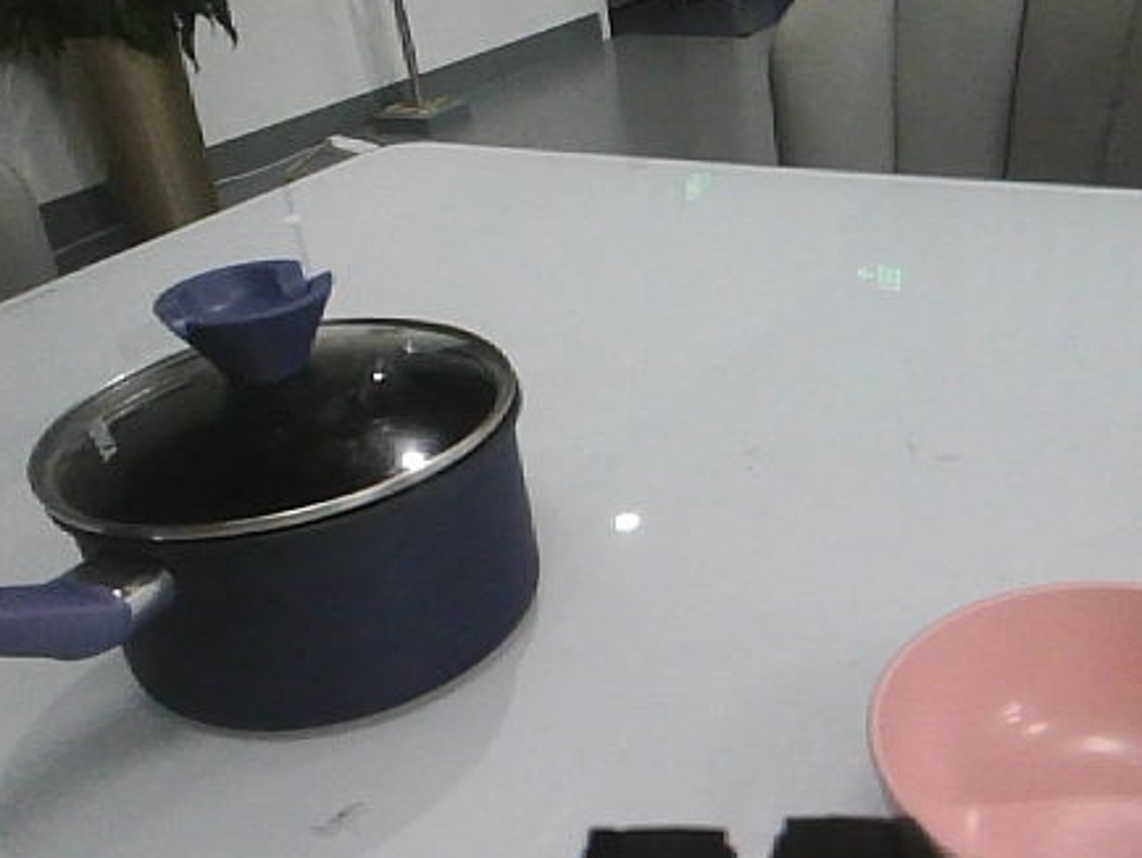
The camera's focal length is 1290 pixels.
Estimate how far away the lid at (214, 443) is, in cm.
42.7
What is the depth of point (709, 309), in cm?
78.7
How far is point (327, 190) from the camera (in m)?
1.06
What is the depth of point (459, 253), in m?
0.90
